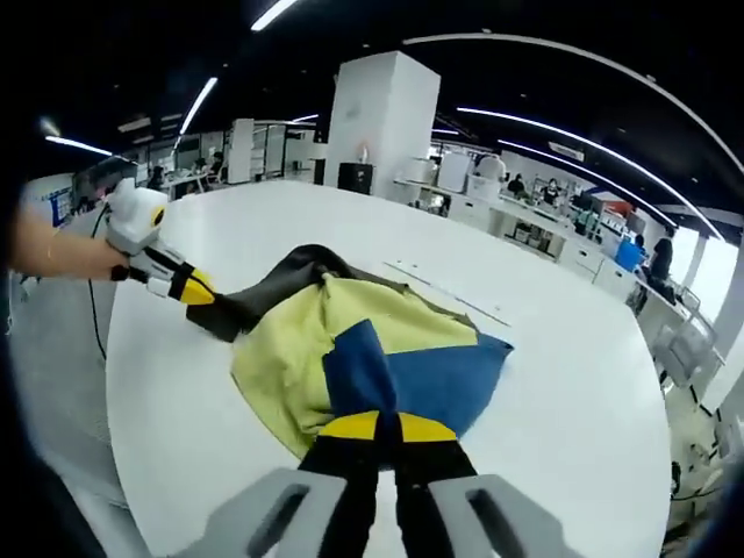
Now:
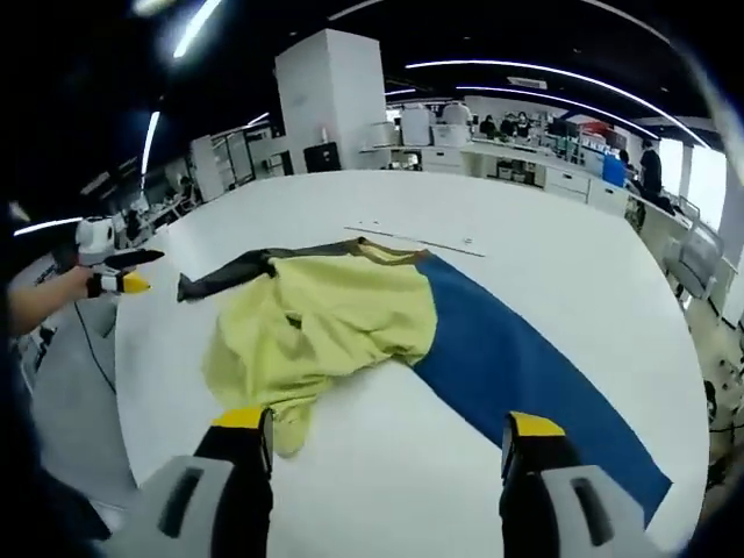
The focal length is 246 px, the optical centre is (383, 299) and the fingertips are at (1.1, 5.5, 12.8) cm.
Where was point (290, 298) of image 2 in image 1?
[338, 321]
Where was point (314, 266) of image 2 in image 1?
[362, 297]
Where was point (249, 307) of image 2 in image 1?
[295, 318]
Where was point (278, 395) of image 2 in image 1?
[321, 418]
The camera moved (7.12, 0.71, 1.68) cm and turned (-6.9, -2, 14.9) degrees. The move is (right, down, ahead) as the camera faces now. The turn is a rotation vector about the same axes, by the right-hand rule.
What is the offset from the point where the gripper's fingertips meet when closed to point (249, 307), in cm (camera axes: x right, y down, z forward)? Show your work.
In image 1: (295, 318)
Lens distortion: too large to triangulate
Depth by eye ≈ 27.7 cm
Right of the camera ≈ -17.0 cm
Down from the camera ≈ 1.1 cm
From the fingertips = (right, down, depth) - fingertips = (-17.0, 1.1, 27.7) - (1.1, 5.5, 12.8) = (-18.1, -4.4, 14.9) cm
Would the fingertips close on that exact spot? no
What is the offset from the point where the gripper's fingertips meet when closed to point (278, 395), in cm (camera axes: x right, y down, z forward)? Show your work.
In image 1: (321, 418)
Lens distortion: too large to triangulate
Depth by eye ≈ 18.7 cm
Right of the camera ≈ -9.1 cm
Down from the camera ≈ 8.4 cm
From the fingertips = (right, down, depth) - fingertips = (-9.1, 8.4, 18.7) - (1.1, 5.5, 12.8) = (-10.2, 2.9, 5.9) cm
Would the fingertips close on that exact spot? no
